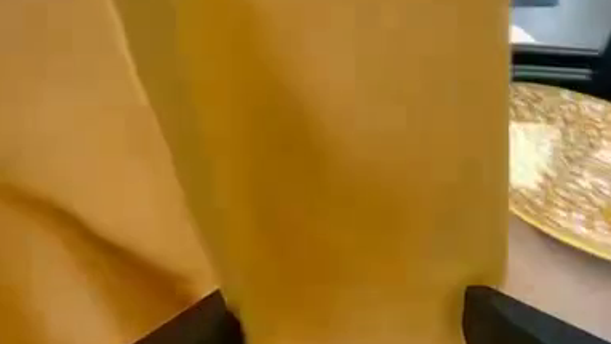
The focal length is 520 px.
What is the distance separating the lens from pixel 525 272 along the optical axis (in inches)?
11.67

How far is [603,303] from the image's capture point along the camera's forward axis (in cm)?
28.5

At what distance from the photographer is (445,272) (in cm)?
10.7

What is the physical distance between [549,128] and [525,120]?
0.065 feet

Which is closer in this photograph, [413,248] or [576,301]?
[413,248]

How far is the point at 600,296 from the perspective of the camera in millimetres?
289

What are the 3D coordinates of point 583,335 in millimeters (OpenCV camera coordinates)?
(43, 25, 78)

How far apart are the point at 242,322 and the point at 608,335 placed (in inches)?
9.89

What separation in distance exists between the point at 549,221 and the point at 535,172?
66 mm

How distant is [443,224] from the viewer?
10.4cm

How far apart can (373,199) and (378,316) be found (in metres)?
0.026

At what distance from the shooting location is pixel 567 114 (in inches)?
17.04

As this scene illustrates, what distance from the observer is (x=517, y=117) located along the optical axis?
16.86 inches

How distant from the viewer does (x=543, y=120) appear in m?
0.429

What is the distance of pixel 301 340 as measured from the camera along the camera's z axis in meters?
0.107

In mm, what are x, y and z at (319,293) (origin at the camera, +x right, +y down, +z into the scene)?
(3, 25, 107)

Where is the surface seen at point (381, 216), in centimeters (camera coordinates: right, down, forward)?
(1.5, 0.9, 10.3)
